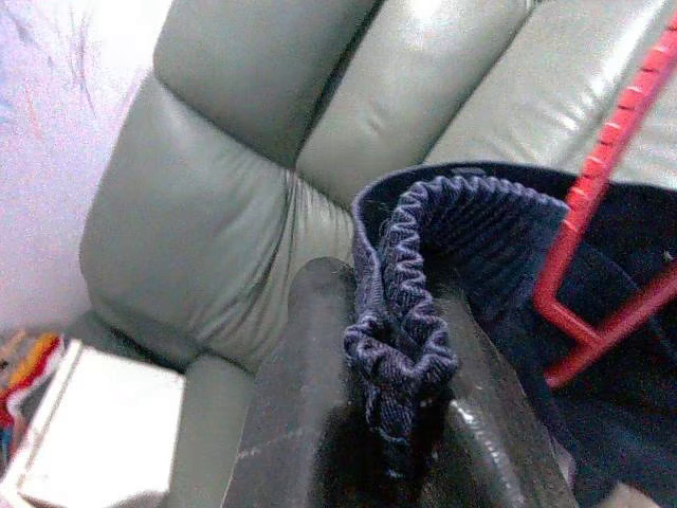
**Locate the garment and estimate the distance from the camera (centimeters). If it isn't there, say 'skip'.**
<420, 277>, 6.6 cm

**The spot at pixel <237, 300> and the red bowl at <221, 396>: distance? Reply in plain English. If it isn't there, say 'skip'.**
skip

